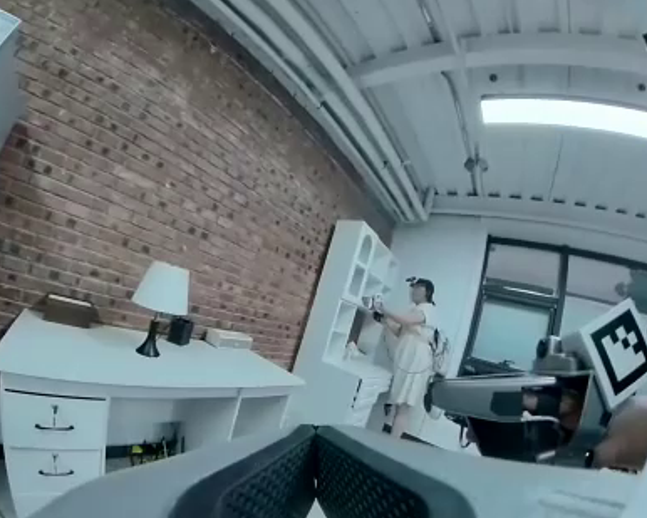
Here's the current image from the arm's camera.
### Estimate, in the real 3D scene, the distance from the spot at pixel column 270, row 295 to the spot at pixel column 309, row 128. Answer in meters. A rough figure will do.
1.36m

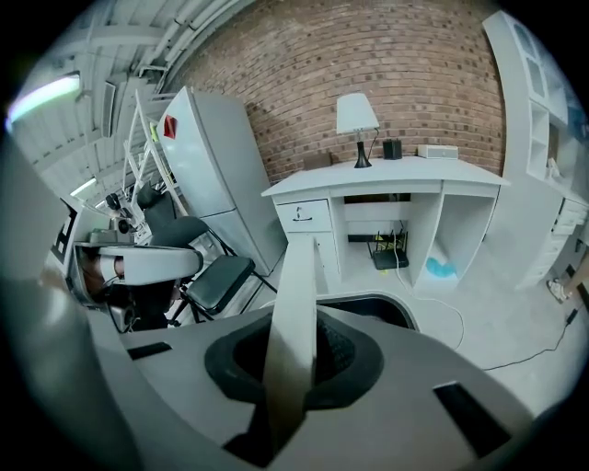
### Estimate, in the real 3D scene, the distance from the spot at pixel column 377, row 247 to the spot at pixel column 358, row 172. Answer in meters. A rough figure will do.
0.77m

